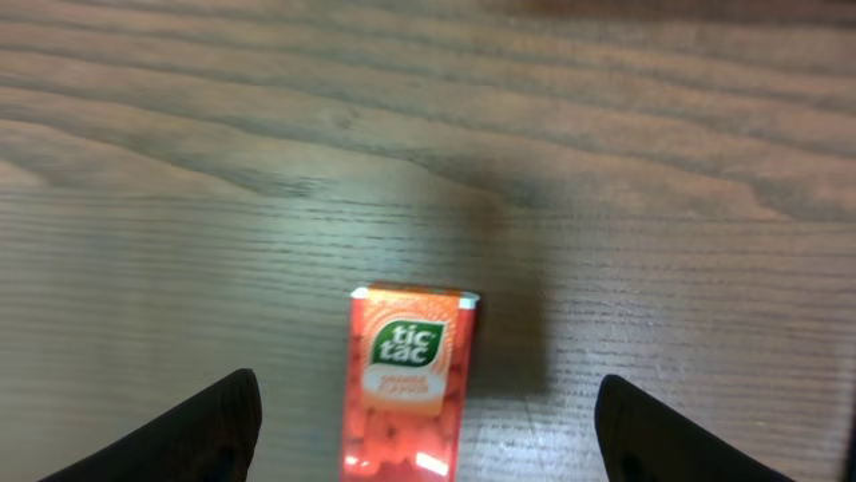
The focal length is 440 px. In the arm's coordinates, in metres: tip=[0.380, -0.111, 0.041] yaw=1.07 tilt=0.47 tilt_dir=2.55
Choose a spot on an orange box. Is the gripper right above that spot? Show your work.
Orange box: pixel (411, 322)
Spot straight below the gripper: (421, 358)
Offset right in the picture ≈ -0.004 m
Offset up in the picture ≈ 0.011 m
Picture right, in the arm's axes = (cos(yaw), sin(yaw)) = (cos(1.07), sin(1.07)) = (0.480, 0.877)
Picture up, in the arm's axes = (-sin(yaw), cos(yaw)) = (-0.877, 0.480)
Move = offset right × picture right + offset up × picture up = -0.004 × (0.480, 0.877) + 0.011 × (-0.877, 0.480) = (-0.012, 0.002) m
New position = tip + move = (0.380, -0.111) + (-0.012, 0.002) = (0.368, -0.109) m
Distance to move = √((-0.012)² + 0.002²) = 0.012 m
Lined up (within 0.02 m)? 0.012 < 0.02, so yes
